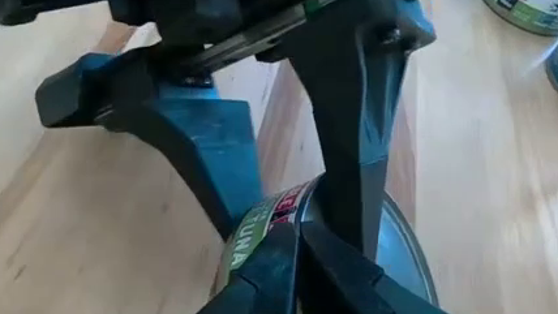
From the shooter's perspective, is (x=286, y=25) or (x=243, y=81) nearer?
(x=286, y=25)

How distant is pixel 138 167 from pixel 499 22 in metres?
0.305

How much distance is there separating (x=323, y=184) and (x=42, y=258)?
0.387 ft

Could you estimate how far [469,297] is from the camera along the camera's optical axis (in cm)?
19.7

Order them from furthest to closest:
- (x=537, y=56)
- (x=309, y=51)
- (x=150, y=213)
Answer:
(x=537, y=56), (x=150, y=213), (x=309, y=51)

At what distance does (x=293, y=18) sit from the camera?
12.8cm

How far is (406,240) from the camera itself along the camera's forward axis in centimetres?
15.9

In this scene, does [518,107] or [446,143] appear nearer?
[446,143]

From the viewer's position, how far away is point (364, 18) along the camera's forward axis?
108 millimetres

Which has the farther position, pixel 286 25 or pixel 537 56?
pixel 537 56

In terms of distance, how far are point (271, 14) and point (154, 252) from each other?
0.107m

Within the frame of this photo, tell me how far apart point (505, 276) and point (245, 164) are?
142mm

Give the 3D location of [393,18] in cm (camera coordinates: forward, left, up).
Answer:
(11.2, -3.0, 3.6)

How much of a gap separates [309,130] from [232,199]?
9.7 centimetres

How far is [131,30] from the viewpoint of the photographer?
25.1cm

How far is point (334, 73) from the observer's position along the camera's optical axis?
11.5cm

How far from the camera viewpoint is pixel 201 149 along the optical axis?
0.146 metres

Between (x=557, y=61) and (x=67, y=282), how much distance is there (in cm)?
33.8

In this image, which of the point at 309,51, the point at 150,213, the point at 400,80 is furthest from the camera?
the point at 150,213

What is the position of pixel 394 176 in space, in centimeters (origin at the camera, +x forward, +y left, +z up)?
(22.9, -6.1, -1.1)

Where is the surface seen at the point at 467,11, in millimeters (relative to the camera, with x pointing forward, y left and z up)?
(345, -150, 116)

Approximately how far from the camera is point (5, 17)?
0.319ft

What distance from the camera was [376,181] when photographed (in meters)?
0.129
